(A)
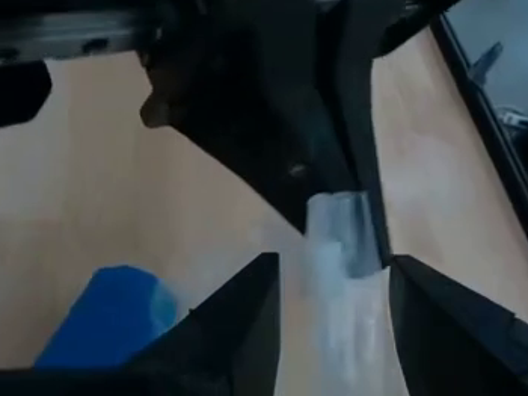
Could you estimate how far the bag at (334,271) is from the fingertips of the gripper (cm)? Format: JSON {"answer_cm": 2.2}
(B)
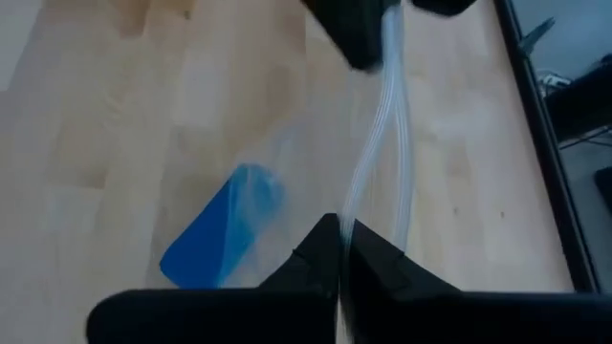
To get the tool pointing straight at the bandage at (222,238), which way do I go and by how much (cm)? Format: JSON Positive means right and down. {"right_cm": -7.9, "down_cm": 7.9}
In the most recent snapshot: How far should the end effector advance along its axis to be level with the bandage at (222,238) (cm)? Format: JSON {"answer_cm": 11.6}
